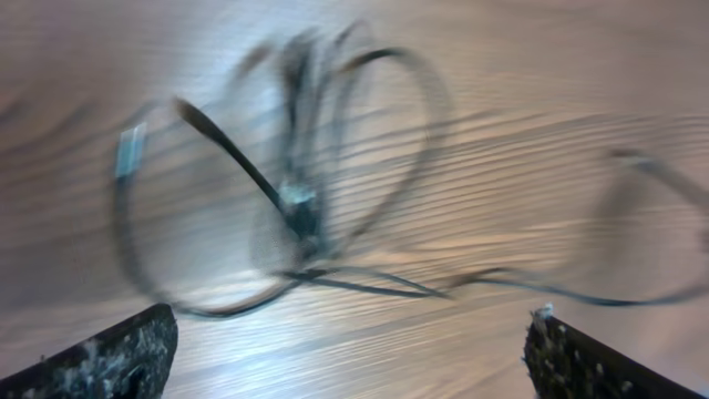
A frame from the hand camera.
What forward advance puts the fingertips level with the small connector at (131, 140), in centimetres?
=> roughly 13.5 centimetres
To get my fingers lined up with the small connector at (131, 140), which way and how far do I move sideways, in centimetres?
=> left: 13.3 centimetres
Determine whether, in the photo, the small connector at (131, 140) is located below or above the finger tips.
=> above
